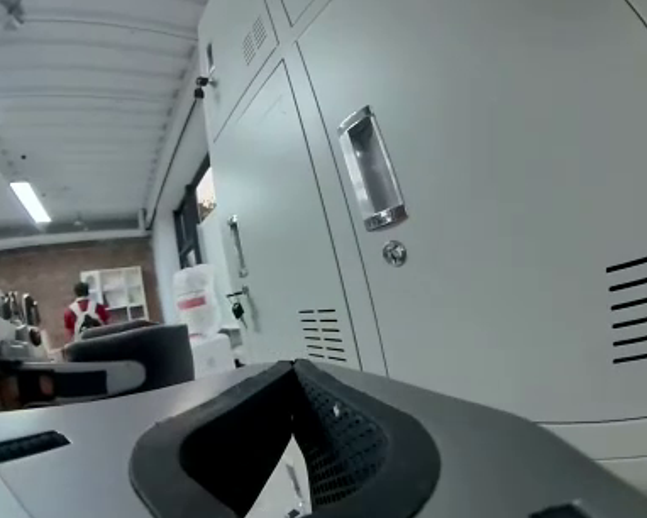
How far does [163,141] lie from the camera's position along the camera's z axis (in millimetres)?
2274

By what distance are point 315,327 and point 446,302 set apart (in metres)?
0.158

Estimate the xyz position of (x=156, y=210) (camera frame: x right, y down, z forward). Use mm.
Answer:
(-2643, -745, 3494)

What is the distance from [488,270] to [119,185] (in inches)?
159.53

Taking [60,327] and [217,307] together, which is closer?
[217,307]

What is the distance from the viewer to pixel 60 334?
106.67 inches

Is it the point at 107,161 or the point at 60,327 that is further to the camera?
the point at 60,327

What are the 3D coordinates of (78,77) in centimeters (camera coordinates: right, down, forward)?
(-181.7, -136.4, 112.3)

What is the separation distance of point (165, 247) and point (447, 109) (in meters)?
4.207

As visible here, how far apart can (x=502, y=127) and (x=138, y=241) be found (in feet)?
15.449

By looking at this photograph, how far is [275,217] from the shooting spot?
0.329m

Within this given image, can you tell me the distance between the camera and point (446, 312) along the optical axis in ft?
0.608

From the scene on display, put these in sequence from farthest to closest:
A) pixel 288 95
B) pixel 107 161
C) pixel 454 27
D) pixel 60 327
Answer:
pixel 60 327 > pixel 107 161 > pixel 288 95 > pixel 454 27

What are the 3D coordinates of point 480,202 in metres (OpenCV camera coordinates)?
(0.105, -0.036, 0.157)

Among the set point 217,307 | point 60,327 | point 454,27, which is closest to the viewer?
point 454,27

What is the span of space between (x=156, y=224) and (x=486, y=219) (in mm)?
4340

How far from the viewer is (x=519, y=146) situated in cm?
13.2

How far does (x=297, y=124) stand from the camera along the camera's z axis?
0.274 m

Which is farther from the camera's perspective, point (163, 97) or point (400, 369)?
point (163, 97)

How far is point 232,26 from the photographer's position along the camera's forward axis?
36.3 centimetres

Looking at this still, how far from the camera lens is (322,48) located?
226 mm

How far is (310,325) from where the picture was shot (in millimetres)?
304

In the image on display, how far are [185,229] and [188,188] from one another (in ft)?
2.028
